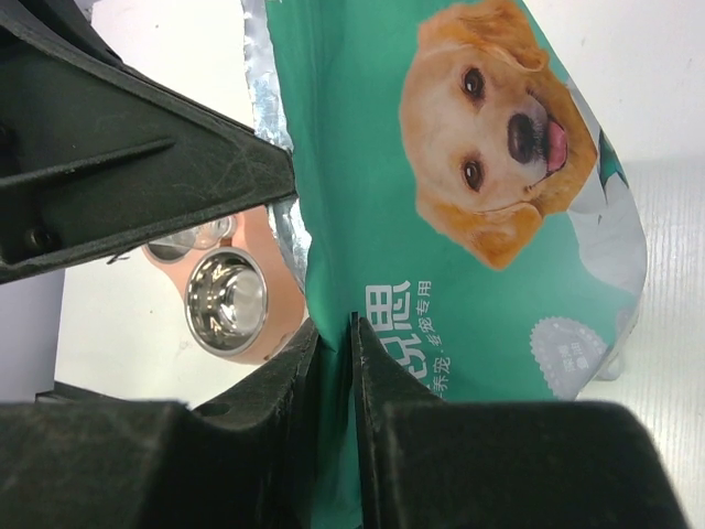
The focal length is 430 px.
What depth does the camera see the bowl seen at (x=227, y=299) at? 0.574 m
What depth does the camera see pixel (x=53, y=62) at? 0.116 m
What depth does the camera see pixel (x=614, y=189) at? 0.235 m
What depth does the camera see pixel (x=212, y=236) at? 0.543 m
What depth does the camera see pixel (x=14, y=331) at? 0.752 m
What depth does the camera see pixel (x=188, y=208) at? 0.122 m
